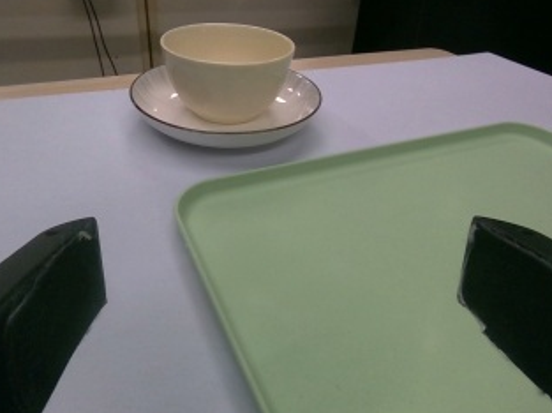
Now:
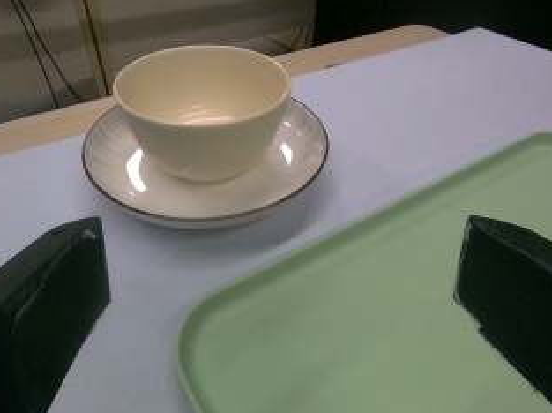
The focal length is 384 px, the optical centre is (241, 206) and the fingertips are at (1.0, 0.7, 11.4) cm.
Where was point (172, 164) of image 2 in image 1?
[196, 99]
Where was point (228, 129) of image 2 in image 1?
[239, 68]
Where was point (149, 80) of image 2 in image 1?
[189, 39]
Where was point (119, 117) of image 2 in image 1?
[161, 72]
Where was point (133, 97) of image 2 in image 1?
[176, 47]
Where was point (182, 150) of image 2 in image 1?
[205, 84]
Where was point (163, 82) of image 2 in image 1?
[199, 46]
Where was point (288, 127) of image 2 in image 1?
[290, 92]
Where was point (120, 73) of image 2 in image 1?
[168, 31]
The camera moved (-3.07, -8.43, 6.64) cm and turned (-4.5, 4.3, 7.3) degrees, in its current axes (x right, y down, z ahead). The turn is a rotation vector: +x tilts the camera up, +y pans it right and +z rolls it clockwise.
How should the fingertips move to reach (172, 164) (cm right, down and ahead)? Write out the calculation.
In image 1: (196, 99)
Lens distortion: small
Corrected for the turn = (196, 99) rotated by (4.5, -4.3, -7.3) degrees = (149, 73)
Parallax in y = 73 − 164 = -91 px
Pixels from centre = 73 − 206 = -133 px
Depth = (focal length × move down − pixels from centre × move ahead) / parallax = (384 × (-8.43) − (-133) × 6.64) / (-91) = (-3237.12 − (-883.12)) / (-91) = -2354 / (-91) = 25.9 cm
Right of the camera = (x − centre x) × depth / focal length = (172 − 241) × 25.9 / 384 = -4.7 cm
Down from the camera = (y − centre y) × depth / focal length = (164 − 206) × 25.9 / 384 = -2.8 cm
Offset = (right, down, depth) − fingertips = (-4.7, -2.8, 25.9) − (1.0, 0.7, 11.4) = (-5.7, -3.5, 14.5) cm
If I closed now, would that point be between the fingertips? no
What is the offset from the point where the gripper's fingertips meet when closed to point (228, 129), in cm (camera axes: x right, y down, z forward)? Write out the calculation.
In image 1: (239, 68)
Lens distortion: small
Corrected for the turn = (239, 68) rotated by (4.5, -4.3, -7.3) degrees = (189, 35)
Parallax in y = 35 − 129 = -94 px
Pixels from centre = 35 − 206 = -171 px
Depth = (focal length × move down − pixels from centre × move ahead) / parallax = (384 × (-8.43) − (-171) × 6.64) / (-94) = (-3237.12 − (-1135.44)) / (-94) = -2101.68 / (-94) = 22.4 cm
Right of the camera = (x − centre x) × depth / focal length = (228 − 241) × 22.4 / 384 = -0.8 cm
Down from the camera = (y − centre y) × depth / focal length = (129 − 206) × 22.4 / 384 = -4.5 cm
Offset = (right, down, depth) − fingertips = (-0.8, -4.5, 22.4) − (1.0, 0.7, 11.4) = (-1.8, -5.2, 11.0) cm
If I closed now, would that point be between the fingertips? no
